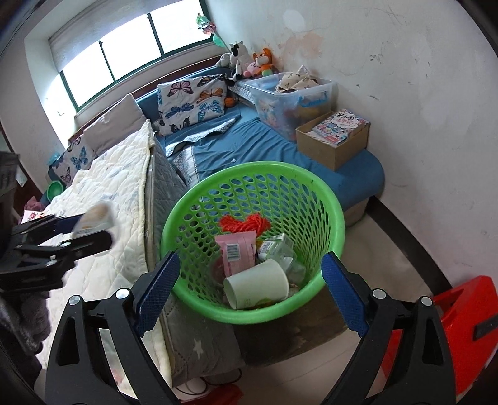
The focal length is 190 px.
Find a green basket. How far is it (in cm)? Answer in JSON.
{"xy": [299, 206], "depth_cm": 35.4}
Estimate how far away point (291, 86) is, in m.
0.760
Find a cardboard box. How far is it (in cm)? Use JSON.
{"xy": [317, 148], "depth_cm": 68.3}
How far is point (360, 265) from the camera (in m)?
0.746
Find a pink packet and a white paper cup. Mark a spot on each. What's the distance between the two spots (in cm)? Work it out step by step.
Pink packet: pixel (237, 246), depth ≈ 36.1 cm
White paper cup: pixel (261, 284), depth ≈ 26.8 cm
Offset across the image ≈ 5.6 cm
Depth offset = 36.1 − 26.8 = 9.3 cm
Total distance = √(offset across the image² + depth offset²) = √(5.6² + 9.3²) = 10.9 cm
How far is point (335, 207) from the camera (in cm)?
24.9
